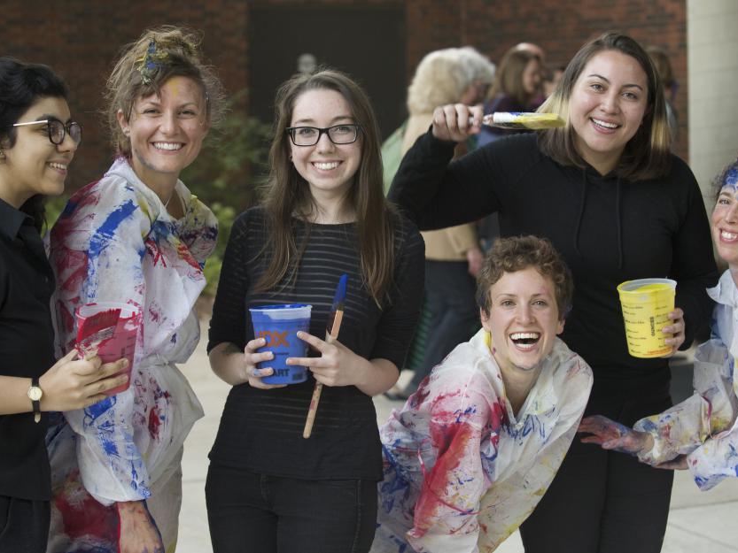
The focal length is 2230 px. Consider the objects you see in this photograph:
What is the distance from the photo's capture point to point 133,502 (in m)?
5.35

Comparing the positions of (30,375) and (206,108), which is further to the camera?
(206,108)

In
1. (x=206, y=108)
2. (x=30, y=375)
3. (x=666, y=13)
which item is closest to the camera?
(x=30, y=375)

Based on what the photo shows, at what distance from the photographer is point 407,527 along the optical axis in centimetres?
654

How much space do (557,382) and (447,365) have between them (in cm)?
33

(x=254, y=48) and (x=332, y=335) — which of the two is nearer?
(x=332, y=335)

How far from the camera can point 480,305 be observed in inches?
252

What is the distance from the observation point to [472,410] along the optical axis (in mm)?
6005

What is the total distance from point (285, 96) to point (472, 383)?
929 millimetres

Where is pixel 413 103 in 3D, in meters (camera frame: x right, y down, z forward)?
(0.27, -1.05, 13.48)

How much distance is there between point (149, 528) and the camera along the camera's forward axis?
539 cm

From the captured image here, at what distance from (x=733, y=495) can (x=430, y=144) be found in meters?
4.87

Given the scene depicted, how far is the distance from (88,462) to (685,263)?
7.03 ft

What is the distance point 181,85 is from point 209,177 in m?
19.6

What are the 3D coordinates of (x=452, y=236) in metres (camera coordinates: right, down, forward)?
(0.49, -0.23, 13.03)

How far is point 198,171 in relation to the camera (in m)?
24.7

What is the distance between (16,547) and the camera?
5015 millimetres

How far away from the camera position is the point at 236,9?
26476 millimetres

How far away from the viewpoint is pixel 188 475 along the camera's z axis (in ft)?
38.1

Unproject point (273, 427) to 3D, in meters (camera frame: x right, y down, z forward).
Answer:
(-0.24, 0.38, 5.67)

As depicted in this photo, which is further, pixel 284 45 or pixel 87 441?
pixel 284 45

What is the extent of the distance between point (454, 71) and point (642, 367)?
710cm

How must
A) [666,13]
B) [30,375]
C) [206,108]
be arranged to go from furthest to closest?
[666,13], [206,108], [30,375]
